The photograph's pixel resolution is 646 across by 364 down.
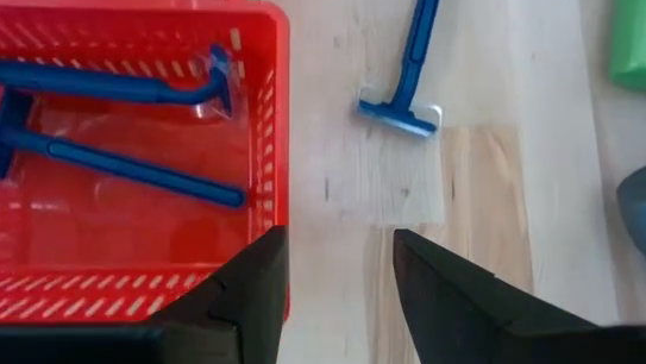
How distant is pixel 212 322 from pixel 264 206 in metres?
0.10

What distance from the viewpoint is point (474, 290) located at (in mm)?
70

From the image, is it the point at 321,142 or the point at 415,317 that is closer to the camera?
the point at 415,317

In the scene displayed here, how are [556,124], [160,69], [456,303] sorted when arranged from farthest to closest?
[556,124]
[160,69]
[456,303]

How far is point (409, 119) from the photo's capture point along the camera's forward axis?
0.19 metres

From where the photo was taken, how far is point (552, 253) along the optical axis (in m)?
0.20

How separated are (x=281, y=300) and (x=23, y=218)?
148 mm

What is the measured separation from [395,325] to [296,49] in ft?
0.47

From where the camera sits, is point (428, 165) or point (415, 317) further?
point (428, 165)

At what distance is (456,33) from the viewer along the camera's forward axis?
204 millimetres

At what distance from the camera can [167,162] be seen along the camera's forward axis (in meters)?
0.18

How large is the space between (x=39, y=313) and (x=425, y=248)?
14.5 centimetres

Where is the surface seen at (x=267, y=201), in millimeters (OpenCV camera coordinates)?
(-23, 8, 154)

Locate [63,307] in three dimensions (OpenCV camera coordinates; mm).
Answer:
(-101, 49, 146)

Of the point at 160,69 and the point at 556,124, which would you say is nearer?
the point at 160,69

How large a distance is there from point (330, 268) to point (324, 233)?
0.02 meters

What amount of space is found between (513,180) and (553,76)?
62 millimetres

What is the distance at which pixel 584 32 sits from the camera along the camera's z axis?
213mm

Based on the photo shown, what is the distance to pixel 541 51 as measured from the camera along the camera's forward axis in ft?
0.69

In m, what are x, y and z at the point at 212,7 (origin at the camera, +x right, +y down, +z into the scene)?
(-0.038, -0.059, 0.128)

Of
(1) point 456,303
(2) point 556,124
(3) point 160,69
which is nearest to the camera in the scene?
(1) point 456,303

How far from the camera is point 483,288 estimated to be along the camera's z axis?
0.235 ft

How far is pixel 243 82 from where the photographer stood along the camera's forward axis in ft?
0.56
